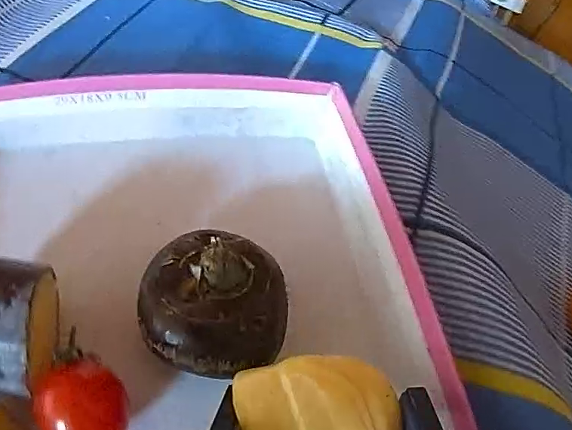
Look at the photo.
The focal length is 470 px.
<question>If a sheet slid horizontally across the camera's lens and covered the tomato located at [80, 408] before the dark round root located at [212, 302], which side did it come in from, right or left?</question>
<answer>left</answer>
<question>To slide the tomato located at [80, 408] to the horizontal centre of the photo, which way should it move, left or right?</question>
<answer>right</answer>
<question>Sweeping your eyes across from the left edge, would the pink box located at [389, 211] be seen before or after the midpoint?</question>
<answer>after</answer>
